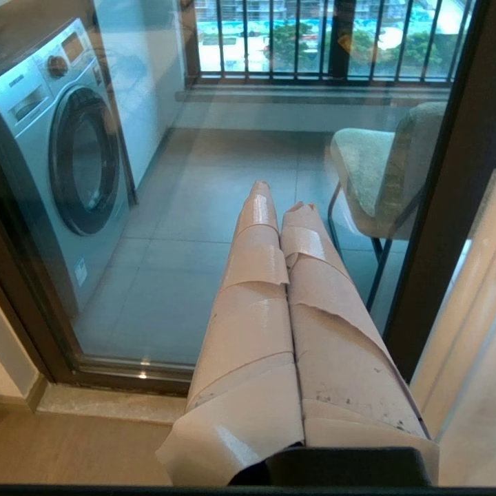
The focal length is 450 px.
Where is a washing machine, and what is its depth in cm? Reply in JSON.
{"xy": [63, 95], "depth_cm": 75.6}
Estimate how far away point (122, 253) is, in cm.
100.2
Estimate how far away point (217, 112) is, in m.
0.733
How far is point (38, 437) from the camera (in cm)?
120.3
